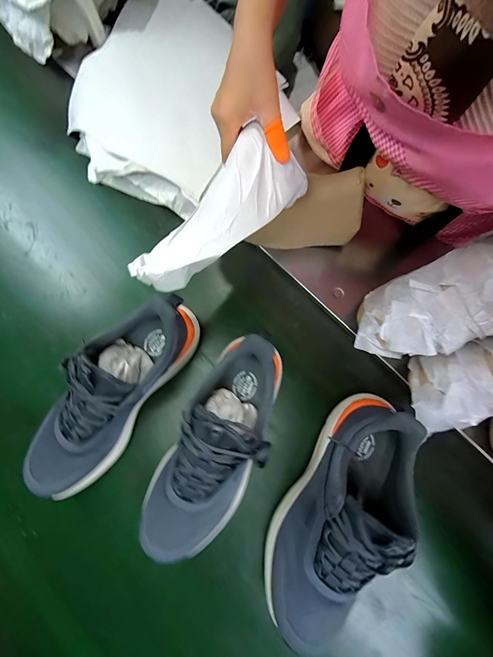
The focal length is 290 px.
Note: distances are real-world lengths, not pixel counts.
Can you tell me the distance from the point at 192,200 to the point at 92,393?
0.35 meters

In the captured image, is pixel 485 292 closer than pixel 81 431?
Yes

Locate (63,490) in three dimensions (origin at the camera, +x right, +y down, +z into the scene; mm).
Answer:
(-253, 224, 398)

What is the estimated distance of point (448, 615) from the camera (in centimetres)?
44.1

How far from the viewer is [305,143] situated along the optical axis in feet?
1.80

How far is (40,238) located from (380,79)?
582 millimetres

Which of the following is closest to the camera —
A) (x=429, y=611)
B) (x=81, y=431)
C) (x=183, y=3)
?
(x=81, y=431)

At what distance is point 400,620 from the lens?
1.372 feet

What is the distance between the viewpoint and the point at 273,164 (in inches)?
12.45

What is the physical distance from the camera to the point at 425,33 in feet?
0.56

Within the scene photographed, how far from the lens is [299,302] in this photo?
1.624 ft

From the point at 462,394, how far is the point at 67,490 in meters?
0.53

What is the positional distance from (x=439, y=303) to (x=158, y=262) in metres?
0.31

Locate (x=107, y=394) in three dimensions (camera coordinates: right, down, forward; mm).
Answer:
(-165, 78, 340)

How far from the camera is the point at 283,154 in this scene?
0.32m

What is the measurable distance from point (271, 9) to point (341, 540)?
0.55 metres

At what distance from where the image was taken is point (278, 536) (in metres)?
0.40

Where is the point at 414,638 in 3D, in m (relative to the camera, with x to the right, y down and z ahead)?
(0.238, 0.439, 0.422)

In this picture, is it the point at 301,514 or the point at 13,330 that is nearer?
the point at 301,514

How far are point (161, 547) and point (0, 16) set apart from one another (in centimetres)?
101.5

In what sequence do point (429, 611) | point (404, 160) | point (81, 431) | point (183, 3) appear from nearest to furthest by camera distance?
point (404, 160)
point (81, 431)
point (429, 611)
point (183, 3)

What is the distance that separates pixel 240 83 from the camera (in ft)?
0.96

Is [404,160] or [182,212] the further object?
[182,212]
